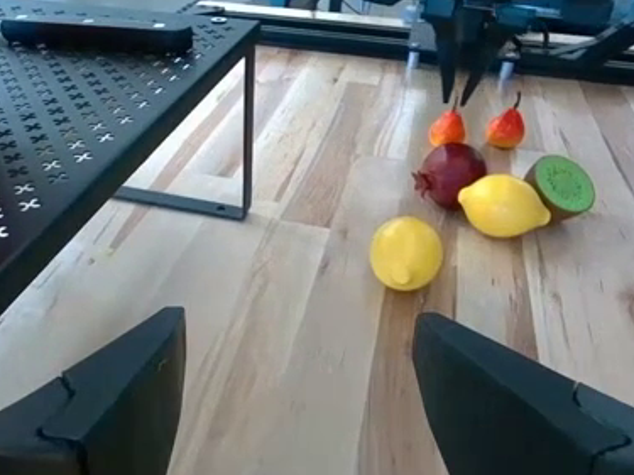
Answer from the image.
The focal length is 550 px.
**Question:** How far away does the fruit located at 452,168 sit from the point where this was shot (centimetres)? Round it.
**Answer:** 40 cm

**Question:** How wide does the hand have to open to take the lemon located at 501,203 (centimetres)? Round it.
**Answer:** 4 cm

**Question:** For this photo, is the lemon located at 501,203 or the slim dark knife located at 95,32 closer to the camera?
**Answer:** the slim dark knife

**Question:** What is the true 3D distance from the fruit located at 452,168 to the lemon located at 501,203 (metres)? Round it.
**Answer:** 0.05 m

